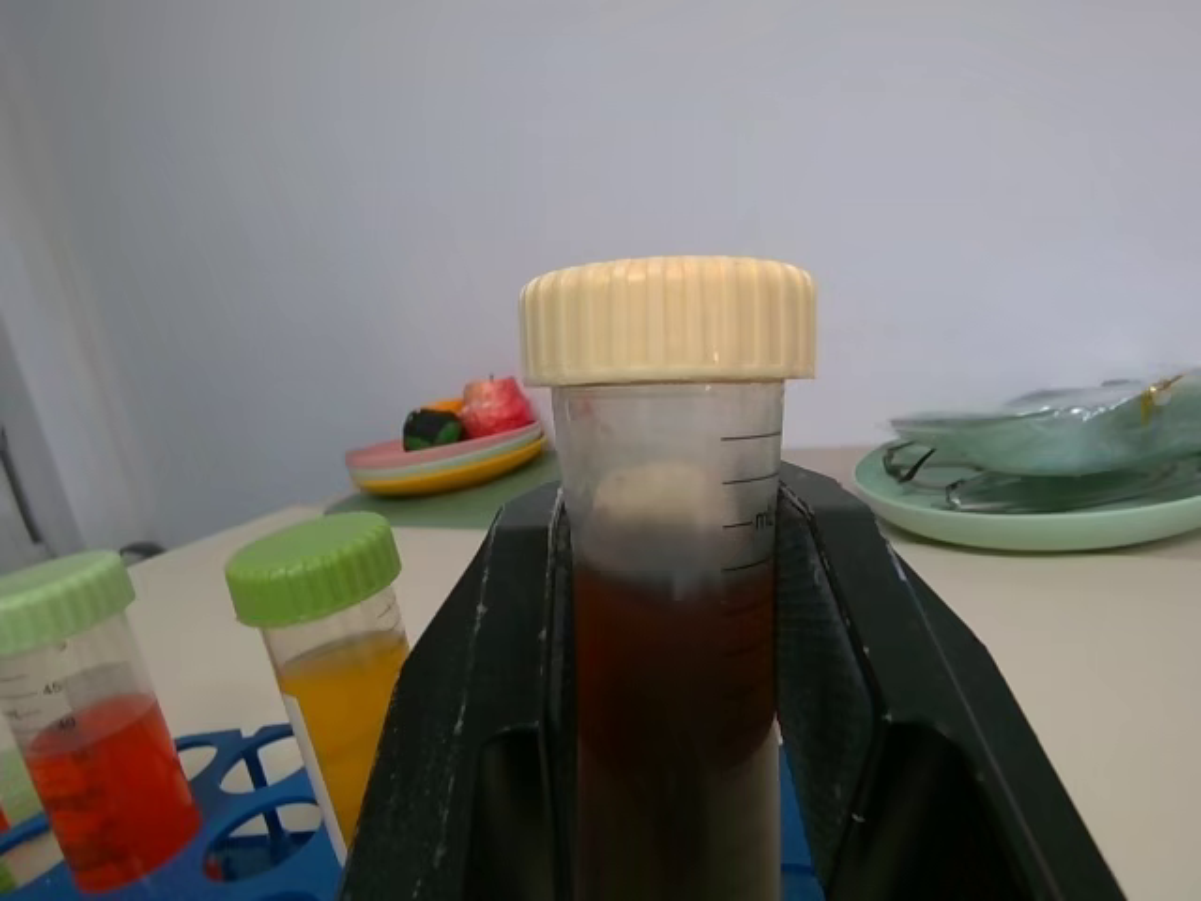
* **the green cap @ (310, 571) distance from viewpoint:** 14 centimetres
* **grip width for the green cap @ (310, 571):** 3 centimetres
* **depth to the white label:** 15 centimetres
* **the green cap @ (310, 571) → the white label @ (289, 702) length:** 3 centimetres
